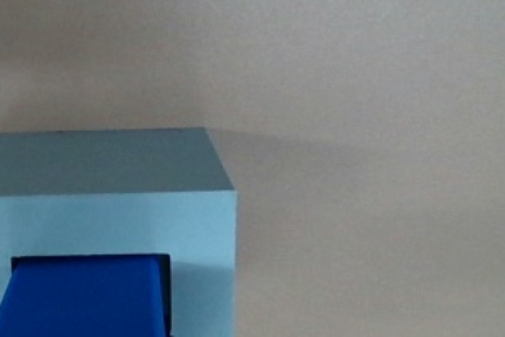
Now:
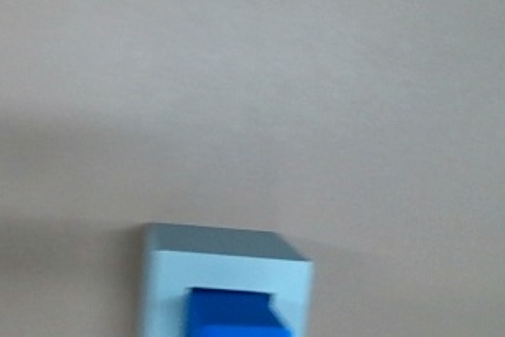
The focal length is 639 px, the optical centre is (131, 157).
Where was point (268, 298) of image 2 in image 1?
[154, 265]
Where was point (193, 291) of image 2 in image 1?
[18, 266]
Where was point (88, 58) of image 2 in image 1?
out of view
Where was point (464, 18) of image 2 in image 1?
out of view
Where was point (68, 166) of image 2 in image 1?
out of view
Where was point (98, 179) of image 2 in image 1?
out of view
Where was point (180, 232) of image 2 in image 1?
[27, 149]
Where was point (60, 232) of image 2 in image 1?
out of view
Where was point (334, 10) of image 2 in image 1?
out of view
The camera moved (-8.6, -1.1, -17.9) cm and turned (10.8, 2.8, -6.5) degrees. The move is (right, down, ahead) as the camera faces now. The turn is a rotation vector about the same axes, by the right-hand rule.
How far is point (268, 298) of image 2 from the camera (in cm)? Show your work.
In image 1: (154, 265)
Lens distortion: small
Without the rotation = (154, 265) rotated by (-10.8, -2.8, 6.5) degrees = (103, 395)
Parallax in x = 103 − 268 = -165 px
Pixels from centre = 103 − 131 = -28 px
Depth = (focal length × move right − pixels from centre × move ahead) / parallax = (639 × (-8.6) − (-28) × (-17.9)) / (-165) = (-5495.4 − 501.2) / (-165) = -5996.6 / (-165) = 36.3 cm
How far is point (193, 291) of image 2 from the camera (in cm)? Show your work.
In image 1: (18, 266)
Lens distortion: small
Without the rotation = (18, 266) rotated by (-10.8, -2.8, 6.5) degrees = (-41, 381)
Parallax in x = -41 − 193 = -234 px
Pixels from centre = -41 − 131 = -172 px
Depth = (focal length × move right − pixels from centre × move ahead) / parallax = (639 × (-8.6) − (-172) × (-17.9)) / (-234) = (-5495.4 − 3078.8) / (-234) = -8574.2 / (-234) = 36.6 cm
